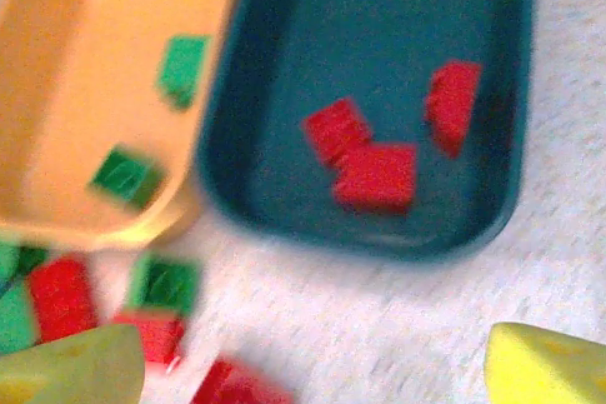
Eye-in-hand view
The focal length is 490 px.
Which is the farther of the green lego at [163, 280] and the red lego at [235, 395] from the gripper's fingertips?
The green lego.
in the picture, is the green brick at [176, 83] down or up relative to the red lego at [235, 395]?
Up.
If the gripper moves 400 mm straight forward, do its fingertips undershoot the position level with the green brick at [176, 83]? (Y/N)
N.
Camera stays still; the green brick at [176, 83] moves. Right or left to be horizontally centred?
Right.
